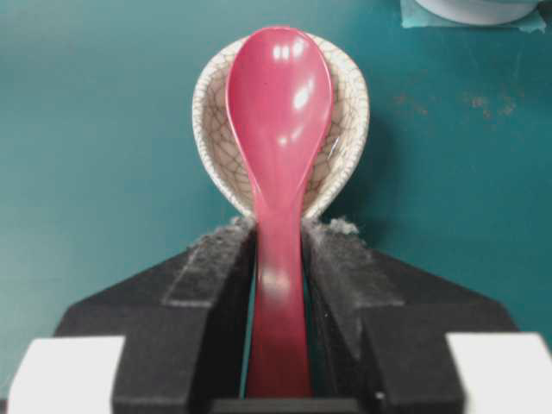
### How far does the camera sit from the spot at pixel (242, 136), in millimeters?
Roughly 186mm.

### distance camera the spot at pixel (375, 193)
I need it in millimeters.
Roughly 207mm.

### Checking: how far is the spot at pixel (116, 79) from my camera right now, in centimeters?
Roughly 25.2cm.

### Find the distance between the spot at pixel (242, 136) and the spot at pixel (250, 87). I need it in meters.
Roughly 0.020m.

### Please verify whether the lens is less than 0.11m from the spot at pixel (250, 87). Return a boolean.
False

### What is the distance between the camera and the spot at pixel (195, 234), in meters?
Roughly 0.200m.

